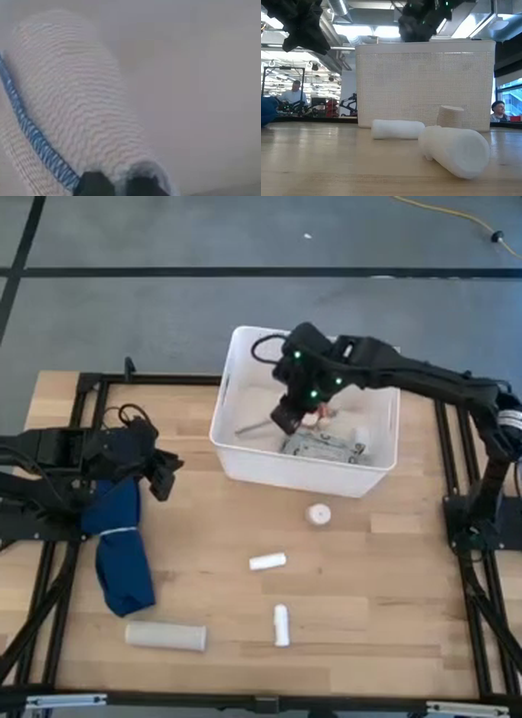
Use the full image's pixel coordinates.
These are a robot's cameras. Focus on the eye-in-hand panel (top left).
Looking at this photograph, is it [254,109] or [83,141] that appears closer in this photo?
[83,141]

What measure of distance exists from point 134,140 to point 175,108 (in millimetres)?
207

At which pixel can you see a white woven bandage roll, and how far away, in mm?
[65,116], 116 mm

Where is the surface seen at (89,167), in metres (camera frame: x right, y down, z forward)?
(-0.013, 0.021, 0.107)

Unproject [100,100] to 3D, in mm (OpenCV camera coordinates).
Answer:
(-10, 1, 119)

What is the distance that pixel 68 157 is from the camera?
111 millimetres

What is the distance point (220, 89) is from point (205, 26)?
5.9 centimetres

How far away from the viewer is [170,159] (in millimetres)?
304

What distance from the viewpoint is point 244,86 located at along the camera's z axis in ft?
1.013

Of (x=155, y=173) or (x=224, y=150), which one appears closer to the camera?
(x=155, y=173)

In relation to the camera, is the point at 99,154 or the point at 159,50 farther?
the point at 159,50

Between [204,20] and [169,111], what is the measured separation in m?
0.086

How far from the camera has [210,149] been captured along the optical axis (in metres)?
0.301

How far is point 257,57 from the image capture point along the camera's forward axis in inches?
12.32

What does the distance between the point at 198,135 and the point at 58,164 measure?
0.209 m

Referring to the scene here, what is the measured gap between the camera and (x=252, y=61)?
313mm

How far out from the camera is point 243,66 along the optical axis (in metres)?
0.313

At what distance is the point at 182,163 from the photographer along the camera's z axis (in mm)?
302
